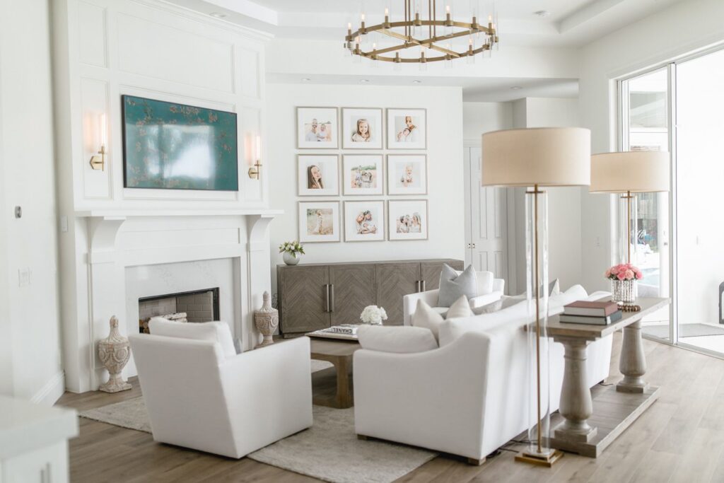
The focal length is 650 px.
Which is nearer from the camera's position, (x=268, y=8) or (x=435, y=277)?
(x=268, y=8)

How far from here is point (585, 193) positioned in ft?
25.7

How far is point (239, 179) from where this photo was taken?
6.50 meters

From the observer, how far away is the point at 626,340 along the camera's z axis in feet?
15.4

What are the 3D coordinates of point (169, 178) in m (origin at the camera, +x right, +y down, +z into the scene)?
(-1.69, -0.55, 5.73)

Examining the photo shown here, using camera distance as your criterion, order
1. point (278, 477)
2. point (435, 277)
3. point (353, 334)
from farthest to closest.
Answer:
point (435, 277) > point (353, 334) > point (278, 477)

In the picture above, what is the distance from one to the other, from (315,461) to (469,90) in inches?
240

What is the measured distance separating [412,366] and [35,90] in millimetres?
3261

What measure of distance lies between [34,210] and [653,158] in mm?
4275

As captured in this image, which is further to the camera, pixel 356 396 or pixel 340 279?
pixel 340 279

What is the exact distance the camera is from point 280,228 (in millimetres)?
7719

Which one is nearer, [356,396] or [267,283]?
[356,396]

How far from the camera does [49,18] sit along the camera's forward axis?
4.90 metres

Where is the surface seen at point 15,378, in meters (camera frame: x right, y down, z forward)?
(-2.12, 0.84, 4.00)

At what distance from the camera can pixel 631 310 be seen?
423cm

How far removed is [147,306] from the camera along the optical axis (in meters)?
5.98

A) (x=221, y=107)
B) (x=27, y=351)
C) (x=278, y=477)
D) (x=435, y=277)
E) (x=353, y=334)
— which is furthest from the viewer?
(x=435, y=277)

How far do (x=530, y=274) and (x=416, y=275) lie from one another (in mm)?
4033

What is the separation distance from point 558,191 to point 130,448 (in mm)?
6779

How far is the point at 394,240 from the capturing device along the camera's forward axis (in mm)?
8102

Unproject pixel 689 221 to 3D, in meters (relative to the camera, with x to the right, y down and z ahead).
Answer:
(3.12, -0.19, 6.21)

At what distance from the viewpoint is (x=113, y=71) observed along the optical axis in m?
5.23

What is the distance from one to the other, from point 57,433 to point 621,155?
410cm
